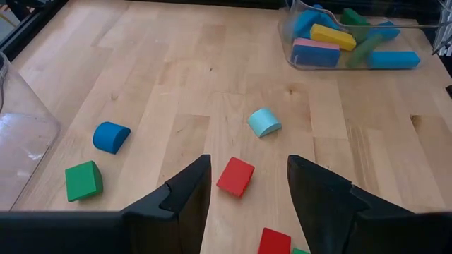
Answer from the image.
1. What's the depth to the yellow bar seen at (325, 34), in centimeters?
From the viewpoint of this photo, the yellow bar seen at (325, 34) is 36.9 cm away.
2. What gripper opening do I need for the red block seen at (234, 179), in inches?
The red block seen at (234, 179) is approximately 1.2 in in width.
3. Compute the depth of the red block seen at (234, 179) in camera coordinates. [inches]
The range from the camera to the red block seen at (234, 179) is 9.8 in.
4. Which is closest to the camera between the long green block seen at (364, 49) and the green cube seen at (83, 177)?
Of the long green block seen at (364, 49) and the green cube seen at (83, 177), the one in front from the camera's view is the green cube.
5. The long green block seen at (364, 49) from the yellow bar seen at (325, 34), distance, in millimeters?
In the real scene, the long green block seen at (364, 49) and the yellow bar seen at (325, 34) are separated by 69 mm, point to point.
